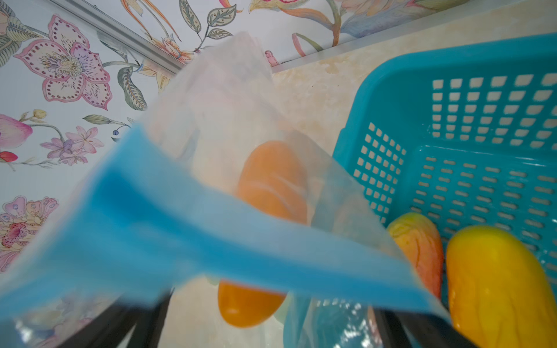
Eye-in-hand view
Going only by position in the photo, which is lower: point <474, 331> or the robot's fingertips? Point <474, 331>
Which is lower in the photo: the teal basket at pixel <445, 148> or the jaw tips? The jaw tips
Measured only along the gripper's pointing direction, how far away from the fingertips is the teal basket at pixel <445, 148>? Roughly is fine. 5 in
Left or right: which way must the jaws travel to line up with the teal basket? Right
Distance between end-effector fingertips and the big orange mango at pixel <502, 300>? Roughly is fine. 6 in
